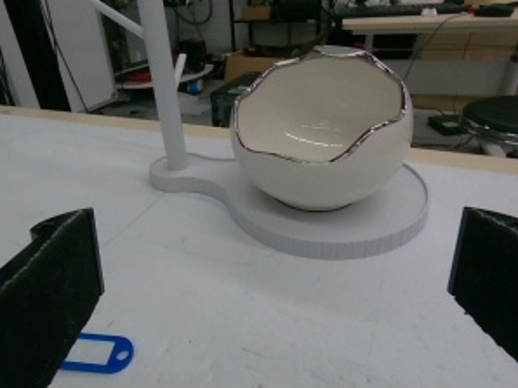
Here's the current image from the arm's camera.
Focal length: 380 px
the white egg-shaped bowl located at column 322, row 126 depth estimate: 32.9 centimetres
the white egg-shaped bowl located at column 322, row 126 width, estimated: 12.4 centimetres
